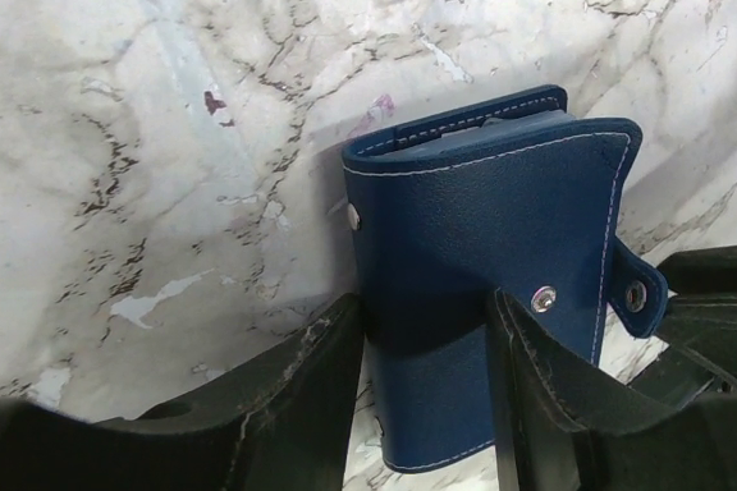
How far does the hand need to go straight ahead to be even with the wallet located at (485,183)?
1.3 cm
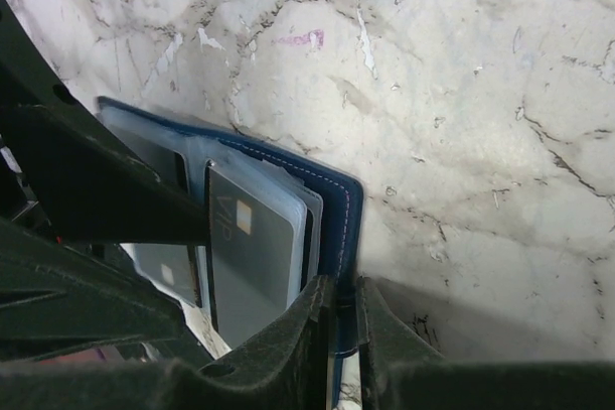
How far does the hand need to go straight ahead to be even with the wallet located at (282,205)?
1.8 cm
